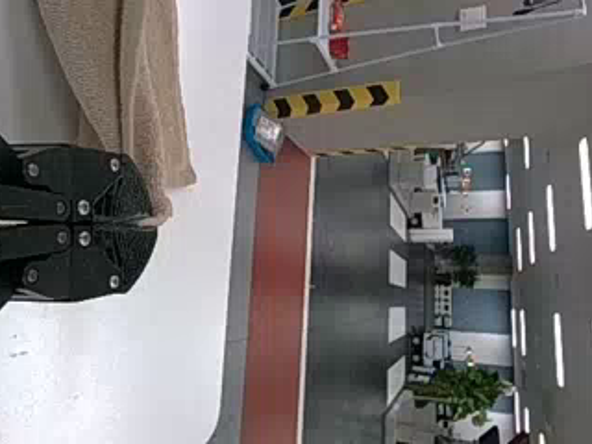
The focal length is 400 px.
The image puts the spot at pixel (256, 23) at a depth of 218 cm.
The image puts the spot at pixel (474, 291) at a depth of 1336 cm.
The image puts the spot at pixel (465, 254) at a depth of 1331 cm.
The image puts the spot at pixel (320, 39) at a depth of 193 cm.
